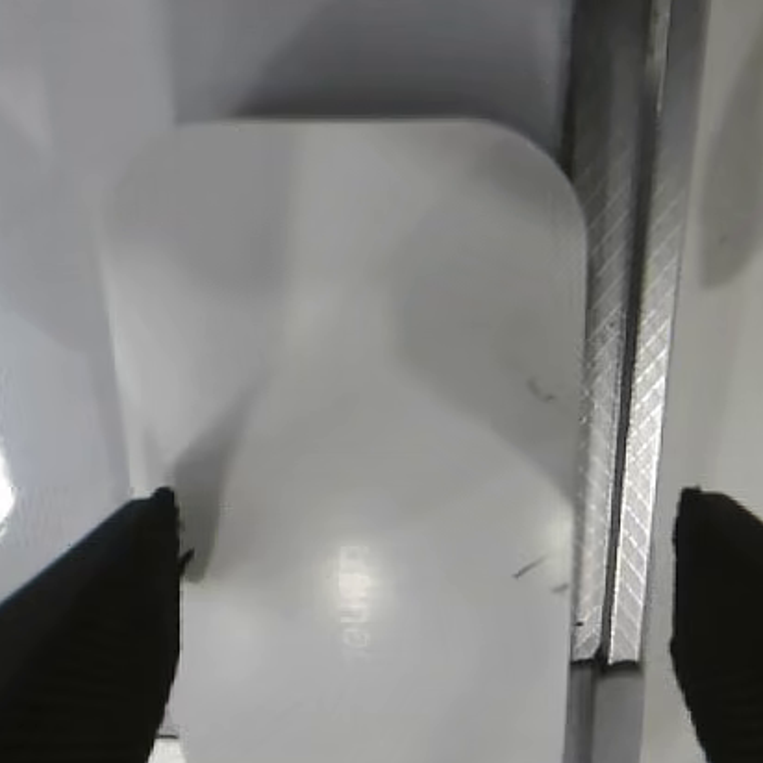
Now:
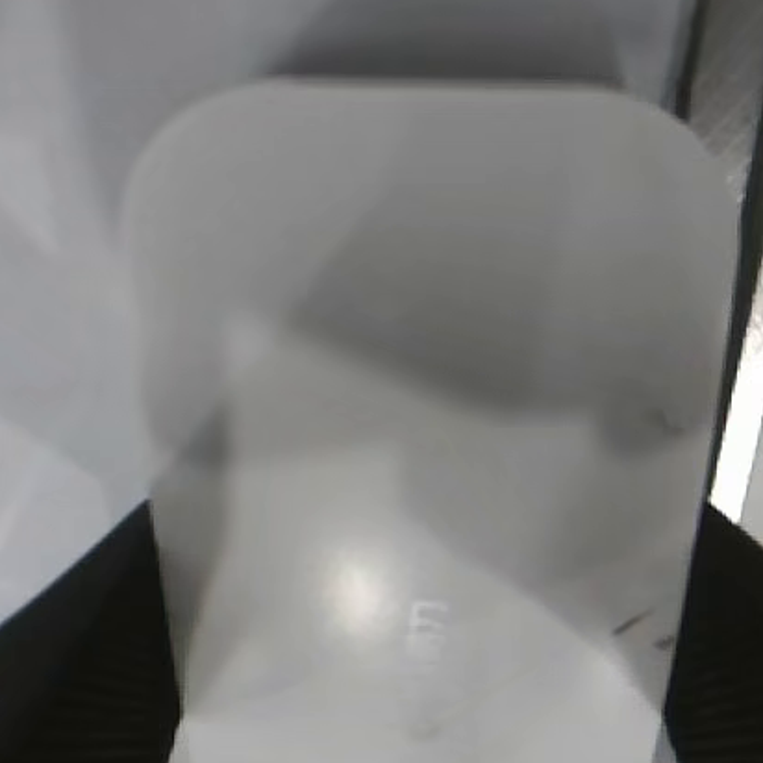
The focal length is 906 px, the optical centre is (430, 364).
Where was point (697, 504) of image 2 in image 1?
[573, 467]
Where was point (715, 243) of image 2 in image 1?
[565, 243]
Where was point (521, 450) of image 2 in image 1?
[414, 419]
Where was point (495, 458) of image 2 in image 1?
[393, 425]
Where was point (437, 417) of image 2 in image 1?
[344, 390]
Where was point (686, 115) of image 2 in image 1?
[570, 145]
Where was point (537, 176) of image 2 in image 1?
[416, 189]
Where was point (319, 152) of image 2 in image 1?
[241, 172]
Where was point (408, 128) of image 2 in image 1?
[310, 152]
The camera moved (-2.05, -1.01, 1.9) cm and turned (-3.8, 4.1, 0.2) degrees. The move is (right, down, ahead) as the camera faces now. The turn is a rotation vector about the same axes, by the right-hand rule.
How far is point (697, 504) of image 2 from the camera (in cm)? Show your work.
Same point in image 1: (573, 467)
Lens distortion: small
Corrected for the turn = (573, 467) rotated by (3.8, -4.1, -0.2) degrees = (507, 405)
Parallax in x = 507 − 697 = -190 px
Pixels from centre = 507 − 430 = 77 px
Depth = (focal length × move right − pixels from centre × move ahead) ÷ parallax = (906 × (-2.05) − 77 × 1.9) ÷ (-190) = (-1857.3 − 146.3) ÷ (-190) = -2003.6 ÷ (-190) = 10.5 cm
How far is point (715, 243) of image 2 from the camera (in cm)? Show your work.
Same point in image 1: (565, 243)
Lens distortion: small
Corrected for the turn = (565, 243) rotated by (3.8, -4.1, -0.2) degrees = (500, 182)
Parallax in x = 500 − 715 = -215 px
Pixels from centre = 500 − 430 = 70 px
Depth = (focal length × move right − pixels from centre × move ahead) ÷ parallax = (906 × (-2.05) − 70 × 1.9) ÷ (-215) = (-1857.3 − 133) ÷ (-215) = -1990.3 ÷ (-215) = 9.3 cm
